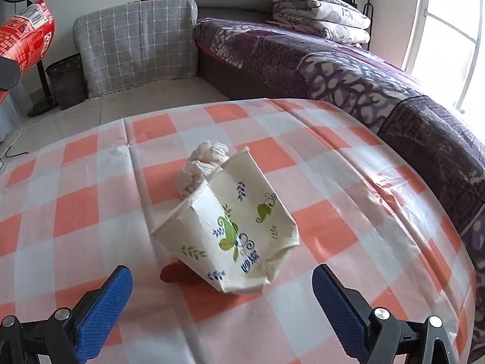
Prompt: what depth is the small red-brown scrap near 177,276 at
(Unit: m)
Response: Its depth is about 0.163 m.

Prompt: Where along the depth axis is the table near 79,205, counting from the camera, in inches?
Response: It's roughly 7.9 in from the lens.

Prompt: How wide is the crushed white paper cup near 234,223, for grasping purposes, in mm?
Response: That'd be about 74 mm.

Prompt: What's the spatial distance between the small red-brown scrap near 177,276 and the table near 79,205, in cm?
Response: I get 13.4 cm.

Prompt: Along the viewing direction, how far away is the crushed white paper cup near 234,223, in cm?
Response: Around 14.9 cm.

